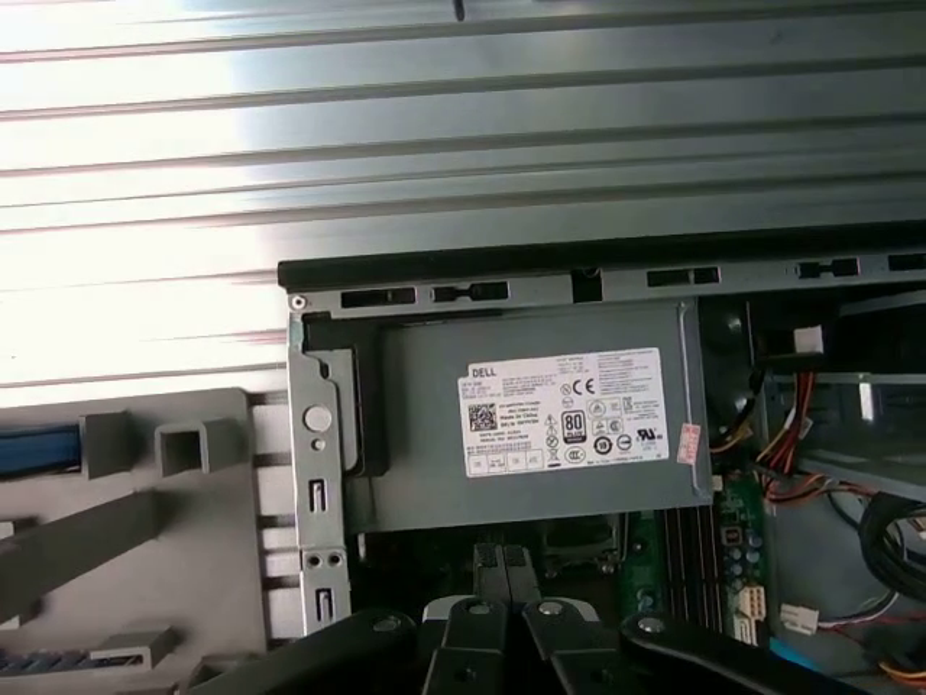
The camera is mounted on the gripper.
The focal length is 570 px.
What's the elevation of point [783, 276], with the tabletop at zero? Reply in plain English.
Its height is 16.6 centimeters.
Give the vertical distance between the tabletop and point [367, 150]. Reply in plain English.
It's 0.0 centimeters up.
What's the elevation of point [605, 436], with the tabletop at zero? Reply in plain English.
It's 15.6 centimeters up.
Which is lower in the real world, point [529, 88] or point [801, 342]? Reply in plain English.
It's point [529, 88].
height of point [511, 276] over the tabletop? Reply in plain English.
Its height is 16.7 centimeters.
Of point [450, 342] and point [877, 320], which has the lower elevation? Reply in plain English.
Point [877, 320] is lower.
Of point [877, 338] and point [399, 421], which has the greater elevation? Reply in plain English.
It's point [399, 421].
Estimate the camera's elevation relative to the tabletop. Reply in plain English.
It's 37.3 centimeters up.
